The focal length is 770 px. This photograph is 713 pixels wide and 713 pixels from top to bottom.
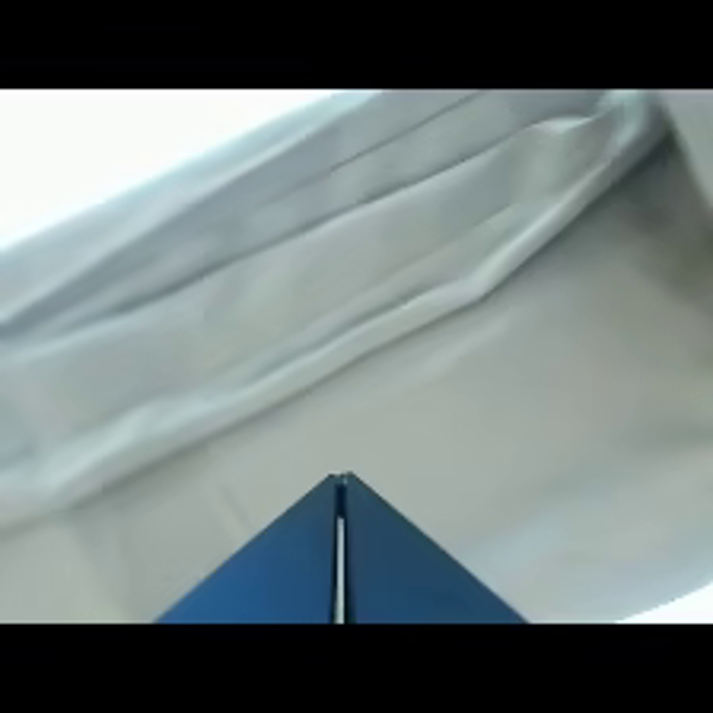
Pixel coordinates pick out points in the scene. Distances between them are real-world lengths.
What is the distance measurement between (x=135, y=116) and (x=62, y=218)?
58 millimetres

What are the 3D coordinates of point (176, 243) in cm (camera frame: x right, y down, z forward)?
(-7.1, -5.7, 34.9)

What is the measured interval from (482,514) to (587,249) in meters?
0.12

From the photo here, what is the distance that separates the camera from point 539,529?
0.33 m

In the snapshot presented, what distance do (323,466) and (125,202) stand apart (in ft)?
0.49

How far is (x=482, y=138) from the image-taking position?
0.34m

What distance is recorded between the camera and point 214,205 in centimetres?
34.7

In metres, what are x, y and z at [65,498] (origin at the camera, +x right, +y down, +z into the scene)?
(-0.124, 0.060, 0.356)

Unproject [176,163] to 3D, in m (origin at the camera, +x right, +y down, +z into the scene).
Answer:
(-0.071, -0.094, 0.349)

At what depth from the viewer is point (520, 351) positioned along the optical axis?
0.34 m

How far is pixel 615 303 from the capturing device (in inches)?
13.19

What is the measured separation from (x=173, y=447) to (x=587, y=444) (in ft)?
0.61

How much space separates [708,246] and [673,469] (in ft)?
0.32

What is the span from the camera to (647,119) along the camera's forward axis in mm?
329

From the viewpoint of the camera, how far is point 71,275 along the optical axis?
1.159 feet

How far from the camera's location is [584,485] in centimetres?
33.3

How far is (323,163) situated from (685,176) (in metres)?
0.16

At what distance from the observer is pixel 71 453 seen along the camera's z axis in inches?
13.98
